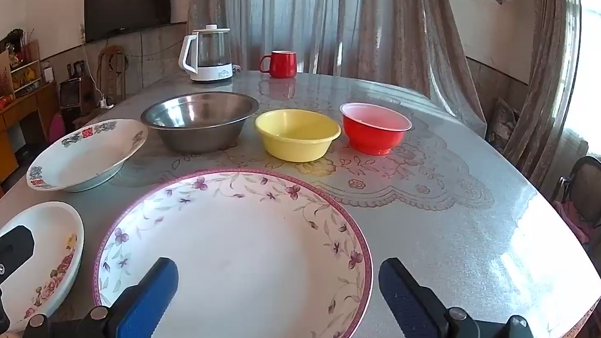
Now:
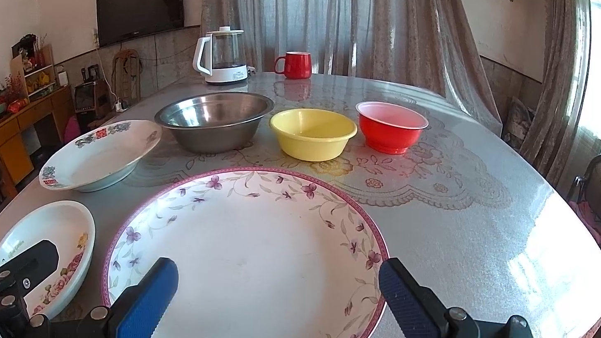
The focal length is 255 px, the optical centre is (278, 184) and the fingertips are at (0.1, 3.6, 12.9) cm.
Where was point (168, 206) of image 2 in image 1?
[155, 207]
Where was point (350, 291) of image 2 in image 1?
[333, 290]
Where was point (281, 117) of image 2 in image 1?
[266, 118]
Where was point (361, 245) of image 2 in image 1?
[344, 246]
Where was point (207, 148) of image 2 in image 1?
[192, 148]
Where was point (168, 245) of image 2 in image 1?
[156, 246]
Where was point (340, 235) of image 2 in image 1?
[323, 236]
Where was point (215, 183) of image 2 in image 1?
[201, 183]
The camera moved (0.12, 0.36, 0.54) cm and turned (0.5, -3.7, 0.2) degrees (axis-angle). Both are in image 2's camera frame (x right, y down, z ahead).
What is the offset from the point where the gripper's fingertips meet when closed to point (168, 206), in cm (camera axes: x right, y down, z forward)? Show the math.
In image 1: (155, 207)
Lens distortion: small
Without the rotation = (155, 207) rotated by (-0.5, 3.7, -0.2) degrees = (175, 209)
Shift in x = 175 − 168 = 7 px, too small to triangulate
Depth ≈ 22.0 cm
Right of the camera ≈ -10.1 cm
Down from the camera ≈ 2.0 cm
From the fingertips = (right, down, depth) − fingertips = (-10.1, 2.0, 22.0) − (0.1, 3.6, 12.9) = (-10.2, -1.6, 9.1) cm
Is that point where the fingertips would close? no
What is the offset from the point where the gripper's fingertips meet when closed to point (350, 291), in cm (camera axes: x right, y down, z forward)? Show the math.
In image 1: (333, 290)
Lens distortion: too large to triangulate
Depth ≈ 16.0 cm
Right of the camera ≈ 5.0 cm
Down from the camera ≈ 7.4 cm
From the fingertips = (right, down, depth) − fingertips = (5.0, 7.4, 16.0) − (0.1, 3.6, 12.9) = (4.9, 3.8, 3.1) cm
Is that point where the fingertips would close? no
